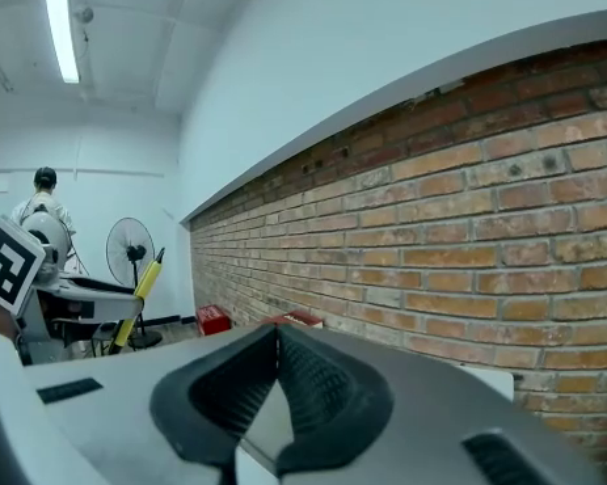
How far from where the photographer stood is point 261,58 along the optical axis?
68.4cm

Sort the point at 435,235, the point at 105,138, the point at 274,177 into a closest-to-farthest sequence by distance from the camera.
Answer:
the point at 435,235 < the point at 274,177 < the point at 105,138

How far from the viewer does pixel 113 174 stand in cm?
175.7

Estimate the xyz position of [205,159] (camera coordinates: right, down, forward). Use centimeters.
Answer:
(-73.5, -61.8, 129.0)

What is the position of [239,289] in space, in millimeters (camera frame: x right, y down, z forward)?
(-418, 314, 1260)

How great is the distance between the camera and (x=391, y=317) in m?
0.540

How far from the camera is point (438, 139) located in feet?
1.329

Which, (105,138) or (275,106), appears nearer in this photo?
(275,106)

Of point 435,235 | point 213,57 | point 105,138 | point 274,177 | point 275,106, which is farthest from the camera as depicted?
point 105,138

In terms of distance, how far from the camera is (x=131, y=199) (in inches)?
76.21

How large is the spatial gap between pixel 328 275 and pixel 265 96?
0.759m

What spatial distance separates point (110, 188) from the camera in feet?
5.745

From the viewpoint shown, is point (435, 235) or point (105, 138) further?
point (105, 138)

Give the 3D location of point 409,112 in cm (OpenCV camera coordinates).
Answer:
(29.8, -34.2, 44.1)

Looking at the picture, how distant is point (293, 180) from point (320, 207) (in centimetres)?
20.0

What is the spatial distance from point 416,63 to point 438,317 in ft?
1.905

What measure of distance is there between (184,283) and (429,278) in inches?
107.04

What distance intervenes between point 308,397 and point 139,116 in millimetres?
3410

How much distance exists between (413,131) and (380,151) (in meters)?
0.107

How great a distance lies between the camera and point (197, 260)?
2103 millimetres

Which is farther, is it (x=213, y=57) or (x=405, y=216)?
(x=213, y=57)

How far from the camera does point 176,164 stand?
2269 mm

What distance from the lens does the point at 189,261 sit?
2.392 meters
